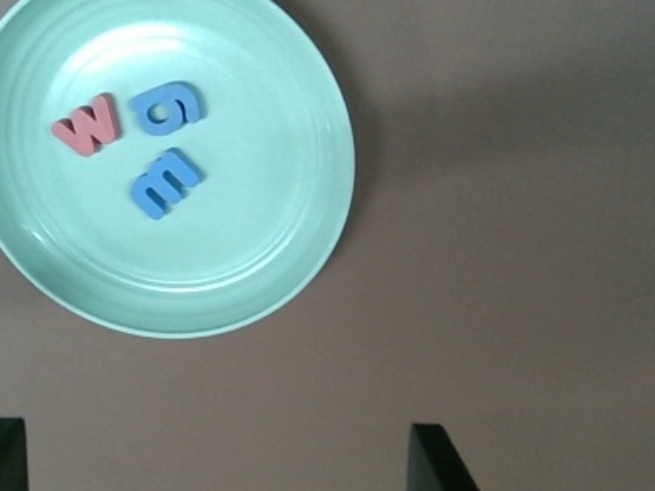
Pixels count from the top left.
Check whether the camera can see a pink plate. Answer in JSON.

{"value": false}

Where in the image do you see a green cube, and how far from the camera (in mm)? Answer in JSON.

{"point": null, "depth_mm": null}

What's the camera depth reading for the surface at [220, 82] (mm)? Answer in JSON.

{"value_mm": 317}

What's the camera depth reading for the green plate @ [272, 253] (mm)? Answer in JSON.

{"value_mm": 353}

